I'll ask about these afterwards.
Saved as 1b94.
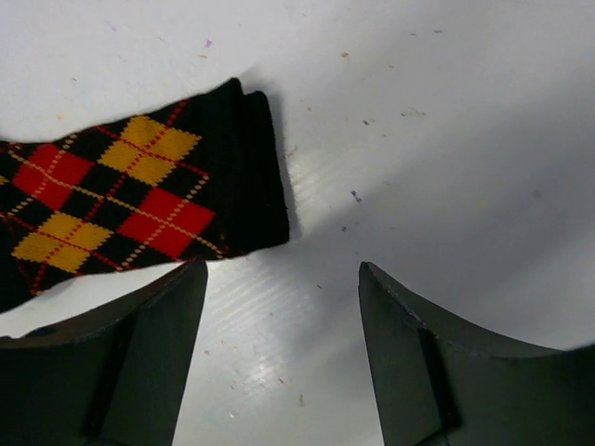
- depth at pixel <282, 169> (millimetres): 175
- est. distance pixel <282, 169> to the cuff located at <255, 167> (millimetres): 16
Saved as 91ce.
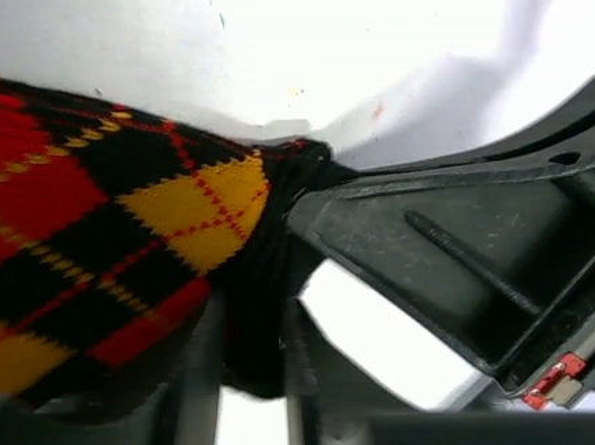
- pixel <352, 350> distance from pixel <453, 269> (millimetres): 105
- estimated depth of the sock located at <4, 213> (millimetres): 91
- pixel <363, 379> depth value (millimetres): 89
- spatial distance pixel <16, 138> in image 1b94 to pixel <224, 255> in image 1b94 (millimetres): 149
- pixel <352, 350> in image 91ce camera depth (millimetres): 252
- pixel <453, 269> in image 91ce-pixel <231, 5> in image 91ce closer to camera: pixel <231, 5> in image 91ce
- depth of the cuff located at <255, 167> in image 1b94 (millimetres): 165
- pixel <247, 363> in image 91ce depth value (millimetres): 157
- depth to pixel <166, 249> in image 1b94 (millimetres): 184
